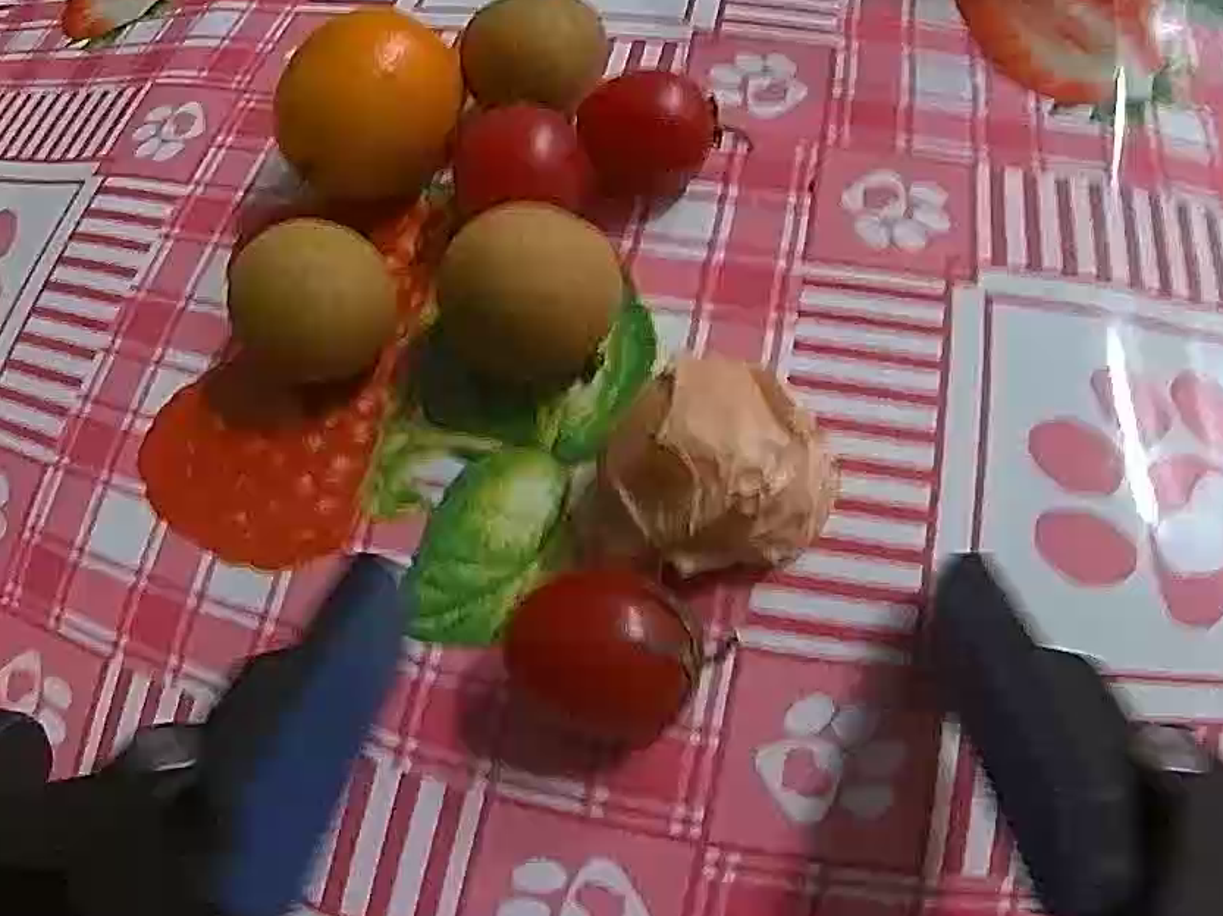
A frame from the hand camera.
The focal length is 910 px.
If you widened the canvas to add room next to the orange at (364, 110) on the side away from the small red tomato at (601, 648), which edge would you extend, left or right? Left
Suppose a detector swapped the horizontal pixel positions of the orange at (364, 110) and the small red tomato at (601, 648), with x growing rightward. Would the x-value it gives the small red tomato at (601, 648) be too large or too small? Too small
If you read the image row by row starting at the bottom edge, which of the orange at (364, 110) or the small red tomato at (601, 648) comes up first? The small red tomato
